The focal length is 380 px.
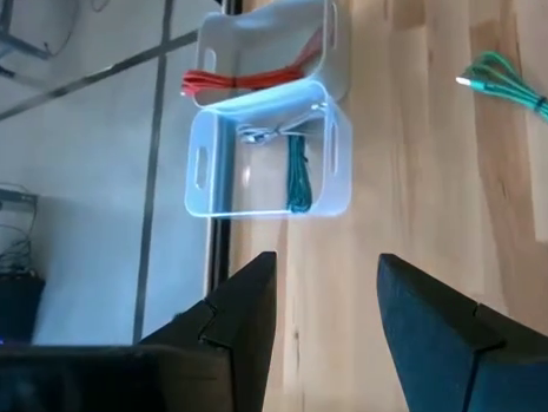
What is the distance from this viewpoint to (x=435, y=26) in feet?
1.370

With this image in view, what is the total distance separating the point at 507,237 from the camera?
1.119 feet

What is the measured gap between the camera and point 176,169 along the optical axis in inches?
77.19

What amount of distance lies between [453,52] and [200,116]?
306 mm

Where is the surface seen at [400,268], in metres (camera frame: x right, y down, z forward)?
(0.031, 0.015, 0.091)

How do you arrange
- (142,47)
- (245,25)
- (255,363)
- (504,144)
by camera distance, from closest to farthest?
(255,363) → (504,144) → (245,25) → (142,47)

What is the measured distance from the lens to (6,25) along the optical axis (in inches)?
120.31

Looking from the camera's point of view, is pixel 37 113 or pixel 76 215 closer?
pixel 76 215

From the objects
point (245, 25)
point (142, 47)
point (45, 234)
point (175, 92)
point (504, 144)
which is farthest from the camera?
point (45, 234)

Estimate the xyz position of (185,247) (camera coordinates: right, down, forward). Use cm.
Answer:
(-41.1, 19.4, 181.3)

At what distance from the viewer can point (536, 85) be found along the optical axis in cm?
34.8

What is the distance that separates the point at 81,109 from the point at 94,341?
5.053 feet

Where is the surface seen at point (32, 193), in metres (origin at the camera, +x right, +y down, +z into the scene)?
(-1.737, -0.092, 2.833)

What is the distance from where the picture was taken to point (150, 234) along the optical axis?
6.512 ft

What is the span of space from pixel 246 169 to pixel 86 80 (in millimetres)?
2627

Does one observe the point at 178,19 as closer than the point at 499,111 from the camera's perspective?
No

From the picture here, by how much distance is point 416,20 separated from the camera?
1.418ft

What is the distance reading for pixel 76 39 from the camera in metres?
2.915

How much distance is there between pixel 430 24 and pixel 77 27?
3.208 m

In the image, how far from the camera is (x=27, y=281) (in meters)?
2.408

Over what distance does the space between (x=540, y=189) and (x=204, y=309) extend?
366 mm

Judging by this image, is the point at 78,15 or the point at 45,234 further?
the point at 78,15

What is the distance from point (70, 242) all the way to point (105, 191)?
0.426 metres
